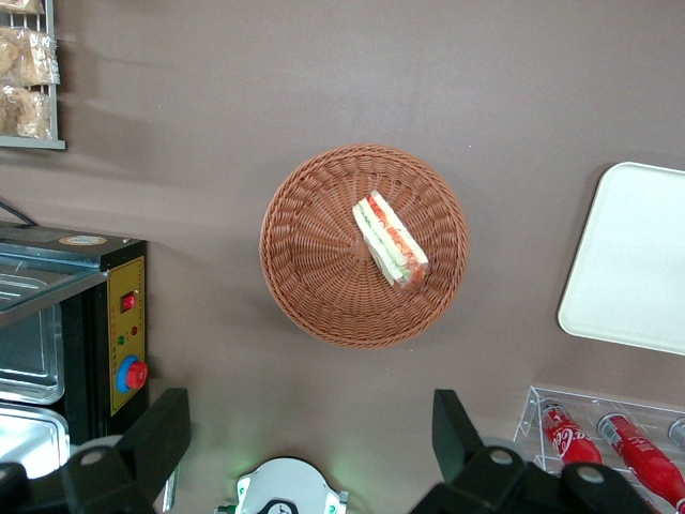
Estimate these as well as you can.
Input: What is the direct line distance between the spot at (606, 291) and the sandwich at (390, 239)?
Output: roughly 35.8 cm
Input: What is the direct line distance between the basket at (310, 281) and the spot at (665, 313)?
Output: roughly 54.4 cm
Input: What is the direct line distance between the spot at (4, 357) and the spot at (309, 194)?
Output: roughly 50.8 cm
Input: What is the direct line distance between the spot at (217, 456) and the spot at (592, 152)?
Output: roughly 79.1 cm
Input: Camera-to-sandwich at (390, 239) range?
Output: roughly 54.2 cm
